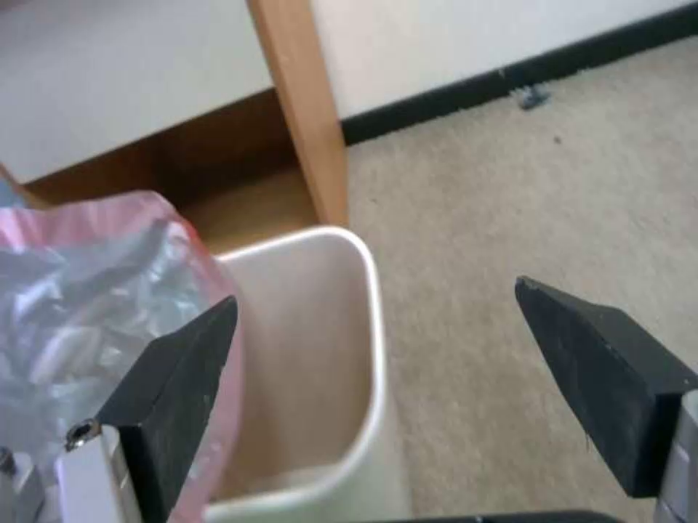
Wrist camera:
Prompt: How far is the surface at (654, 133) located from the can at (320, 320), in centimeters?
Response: 68.8 cm.

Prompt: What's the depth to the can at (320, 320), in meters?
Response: 0.334 m.

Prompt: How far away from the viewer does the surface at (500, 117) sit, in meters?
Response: 0.759 m.

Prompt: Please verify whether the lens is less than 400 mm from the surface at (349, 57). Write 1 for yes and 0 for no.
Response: 0

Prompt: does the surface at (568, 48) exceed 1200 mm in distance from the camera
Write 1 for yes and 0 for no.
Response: 0

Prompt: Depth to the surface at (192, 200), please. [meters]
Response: 0.744 m.

